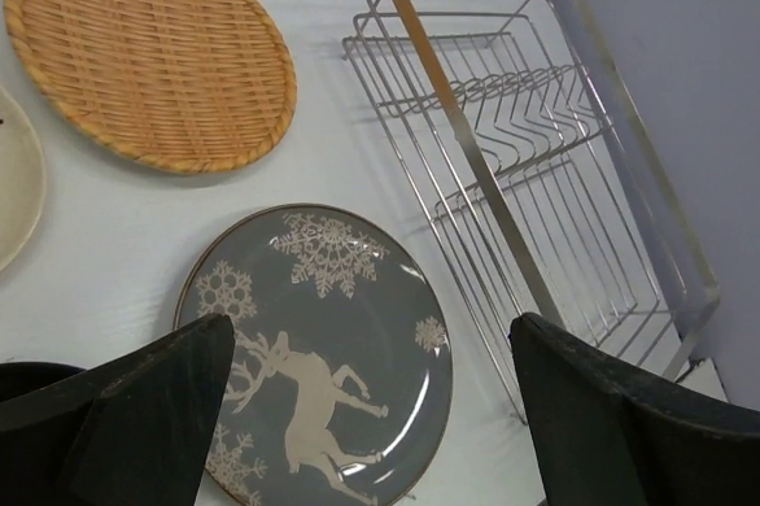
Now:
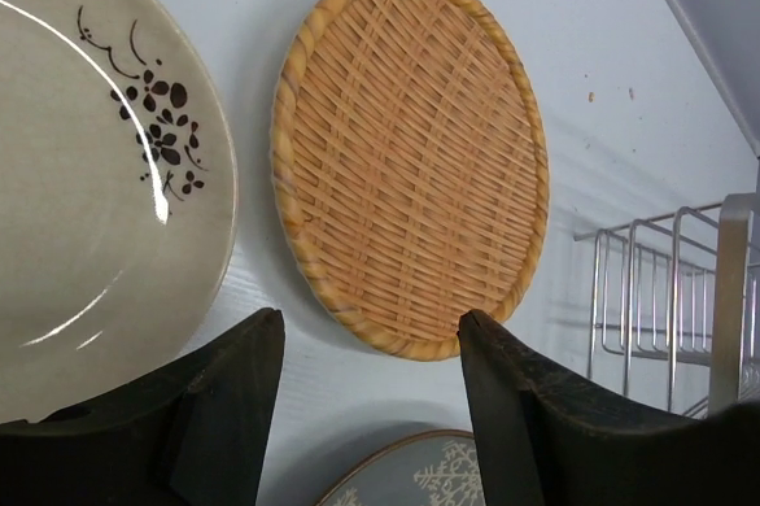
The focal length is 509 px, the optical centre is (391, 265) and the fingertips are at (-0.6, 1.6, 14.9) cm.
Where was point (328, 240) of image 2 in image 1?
[110, 122]
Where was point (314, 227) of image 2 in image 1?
[94, 117]
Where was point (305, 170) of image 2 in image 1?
[66, 86]
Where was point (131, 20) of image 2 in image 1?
out of view
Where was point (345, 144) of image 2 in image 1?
[91, 62]
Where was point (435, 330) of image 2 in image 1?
[231, 150]
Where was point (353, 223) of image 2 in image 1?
[127, 108]
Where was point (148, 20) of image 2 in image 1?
out of view
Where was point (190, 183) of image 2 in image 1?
out of view
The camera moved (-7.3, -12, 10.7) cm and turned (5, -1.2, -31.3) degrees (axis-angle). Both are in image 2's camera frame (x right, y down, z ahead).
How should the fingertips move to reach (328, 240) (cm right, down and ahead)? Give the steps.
Match in image 1: (110, 122)
Lens distortion: small
Without the rotation = (110, 122) rotated by (-5, 1.2, 31.3) degrees = (230, 52)
Parallax in y = 52 - 240 = -188 px
Pixels from centre = 52 - 265 = -213 px
Depth = (focal length · move down - pixels from centre · move ahead) / parallax = (509 · (-12) - (-213) · 10.7) / (-188) = (-6108 - (-2279.1)) / (-188) = -3828.9 / (-188) = 20.4 cm
Right of the camera = (x - centre x) · depth / focal length = (328 - 391) · 20.4 / 509 = -2.5 cm
Down from the camera = (y - centre y) · depth / focal length = (240 - 265) · 20.4 / 509 = -1.0 cm
Offset = (right, down, depth) - fingertips = (-2.5, -1.0, 20.4) - (-0.6, 1.6, 14.9) = (-1.9, -2.6, 5.5) cm
Would the fingertips close on that exact spot? no
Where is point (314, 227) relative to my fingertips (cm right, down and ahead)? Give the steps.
Match in image 1: (94, 117)
Lens distortion: small
Without the rotation = (94, 117) rotated by (-5, 1.2, 31.3) degrees = (220, 40)
Parallax in y = 40 - 227 = -187 px
Pixels from centre = 40 - 265 = -225 px
Depth = (focal length · move down - pixels from centre · move ahead) / parallax = (509 · (-12) - (-225) · 10.7) / (-187) = (-6108 - (-2407.5)) / (-187) = -3700.5 / (-187) = 19.8 cm
Right of the camera = (x - centre x) · depth / focal length = (314 - 391) · 19.8 / 509 = -3.0 cm
Down from the camera = (y - centre y) · depth / focal length = (227 - 265) · 19.8 / 509 = -1.5 cm
Offset = (right, down, depth) - fingertips = (-3.0, -1.5, 19.8) - (-0.6, 1.6, 14.9) = (-2.4, -3.1, 4.9) cm
Would the fingertips close on that exact spot? no
